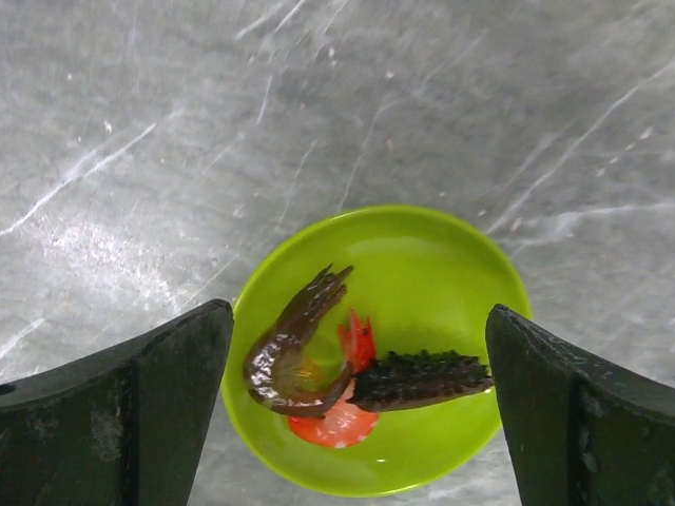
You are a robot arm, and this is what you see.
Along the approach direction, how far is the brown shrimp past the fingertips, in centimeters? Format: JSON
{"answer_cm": 1.1}
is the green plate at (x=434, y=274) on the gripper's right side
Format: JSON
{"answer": true}
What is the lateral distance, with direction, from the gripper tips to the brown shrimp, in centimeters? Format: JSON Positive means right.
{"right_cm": -4.0}
